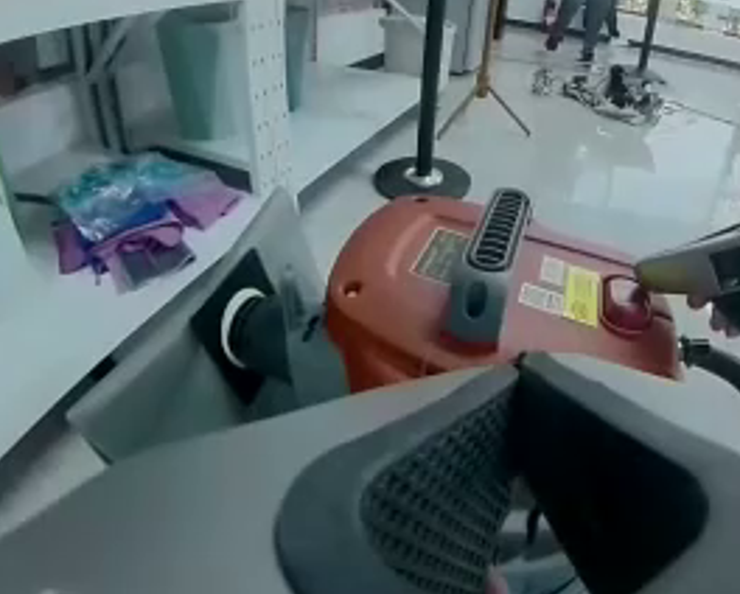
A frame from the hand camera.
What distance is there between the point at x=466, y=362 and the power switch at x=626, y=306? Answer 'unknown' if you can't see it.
approx. 127mm
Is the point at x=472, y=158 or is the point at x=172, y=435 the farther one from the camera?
the point at x=472, y=158
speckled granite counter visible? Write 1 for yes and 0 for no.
0
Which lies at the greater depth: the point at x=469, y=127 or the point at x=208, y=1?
the point at x=469, y=127
